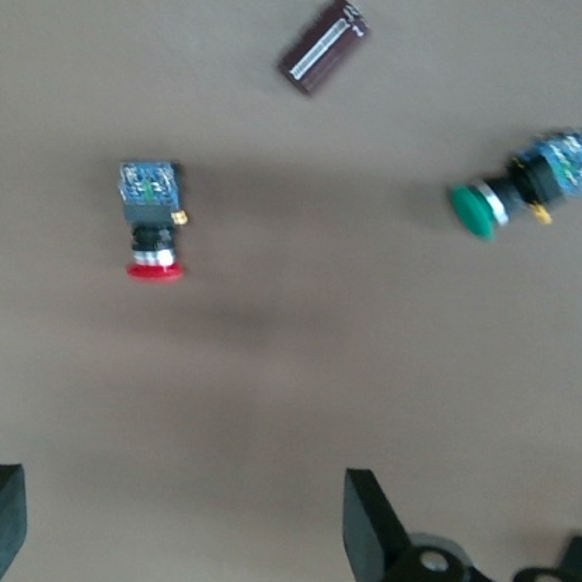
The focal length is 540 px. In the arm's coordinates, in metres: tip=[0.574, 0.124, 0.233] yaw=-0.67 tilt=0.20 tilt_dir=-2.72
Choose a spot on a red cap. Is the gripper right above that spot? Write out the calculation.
Red cap: at (142, 272)
Spot straight below the gripper: (236, 271)
Error right in the picture ≈ -0.062 m
Error up in the picture ≈ 0.006 m
Picture right, in the arm's axes = (cos(yaw), sin(yaw)) = (cos(-0.67), sin(-0.67)) = (0.784, -0.621)
Picture up, in the arm's axes = (-sin(yaw), cos(yaw)) = (0.621, 0.784)
Move = error right × picture right + error up × picture up = -0.062 × (0.784, -0.621) + 0.006 × (0.621, 0.784) = (-0.045, 0.043) m
Goal = tip + move = (0.574, 0.124) + (-0.045, 0.043) = (0.529, 0.167) m
Length of the move = √((-0.045)² + 0.043²) = 0.062 m
Lined up (within 0.02 m)? 0.062 ≥ 0.02, so no
